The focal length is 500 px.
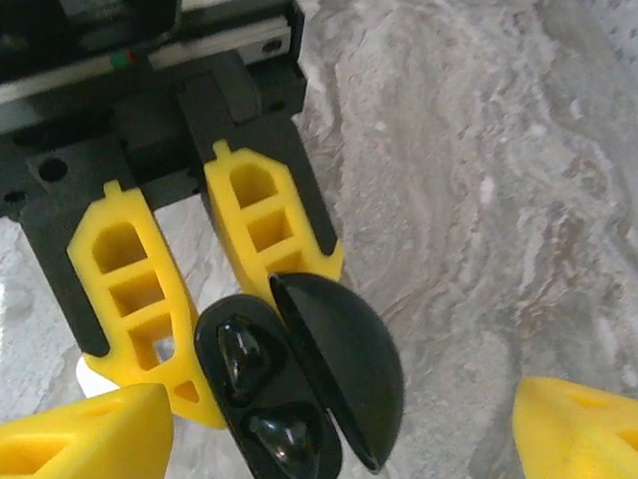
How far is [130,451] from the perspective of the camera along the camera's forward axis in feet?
0.266

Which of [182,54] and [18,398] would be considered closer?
[182,54]

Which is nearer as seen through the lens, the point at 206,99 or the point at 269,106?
the point at 206,99

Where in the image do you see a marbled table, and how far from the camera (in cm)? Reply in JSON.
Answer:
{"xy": [475, 167], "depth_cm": 45.2}

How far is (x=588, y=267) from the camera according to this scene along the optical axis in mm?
419

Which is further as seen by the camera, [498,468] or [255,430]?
[498,468]

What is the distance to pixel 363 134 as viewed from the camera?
447mm

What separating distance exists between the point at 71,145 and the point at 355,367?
0.077 m

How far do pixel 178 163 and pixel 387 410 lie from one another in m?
0.083

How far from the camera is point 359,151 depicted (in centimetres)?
43.8

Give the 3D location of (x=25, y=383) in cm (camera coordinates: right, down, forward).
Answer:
(-17.6, 8.6, 30.5)

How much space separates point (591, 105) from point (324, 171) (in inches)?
13.04

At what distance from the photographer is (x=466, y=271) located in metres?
0.397

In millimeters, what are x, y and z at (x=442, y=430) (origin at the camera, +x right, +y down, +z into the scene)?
(83, 128, 333)

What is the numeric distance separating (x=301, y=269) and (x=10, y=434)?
6.3 cm

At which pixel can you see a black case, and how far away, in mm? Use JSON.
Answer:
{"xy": [263, 426], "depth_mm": 102}

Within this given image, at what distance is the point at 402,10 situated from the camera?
21.61 inches

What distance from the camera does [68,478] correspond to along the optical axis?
0.064m

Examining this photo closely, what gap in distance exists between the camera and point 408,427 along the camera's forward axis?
0.330 m
